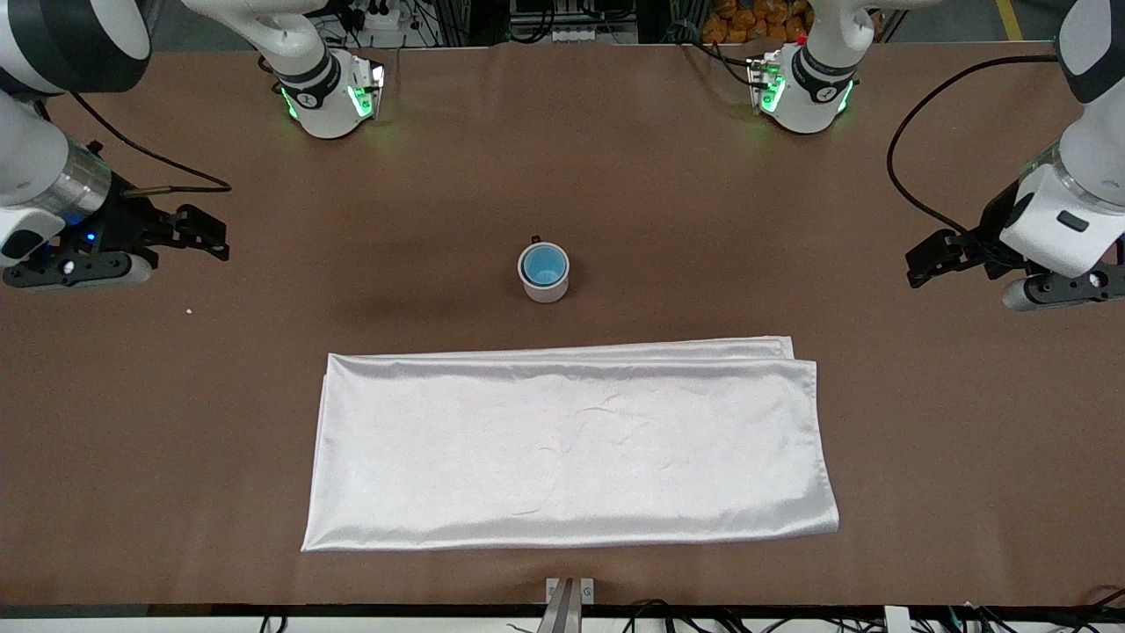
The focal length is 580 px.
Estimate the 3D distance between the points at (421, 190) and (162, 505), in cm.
75.6
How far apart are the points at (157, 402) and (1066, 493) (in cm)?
163.5
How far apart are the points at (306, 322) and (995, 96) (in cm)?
156.1
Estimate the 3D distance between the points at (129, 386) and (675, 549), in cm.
105.1
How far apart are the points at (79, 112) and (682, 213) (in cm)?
137.4
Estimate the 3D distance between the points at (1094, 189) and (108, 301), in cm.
149.3
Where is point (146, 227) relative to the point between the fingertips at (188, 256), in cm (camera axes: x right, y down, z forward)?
2.3, -2.0, -10.5
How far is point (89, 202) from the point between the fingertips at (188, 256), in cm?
19.4
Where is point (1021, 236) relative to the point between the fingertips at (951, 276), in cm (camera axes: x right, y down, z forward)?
-7.8, -1.8, -19.9
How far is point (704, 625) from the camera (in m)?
0.944
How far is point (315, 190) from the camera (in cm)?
123.9
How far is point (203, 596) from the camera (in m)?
0.970
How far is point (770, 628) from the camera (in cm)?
94.4
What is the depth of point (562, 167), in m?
1.231
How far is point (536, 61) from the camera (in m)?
1.325
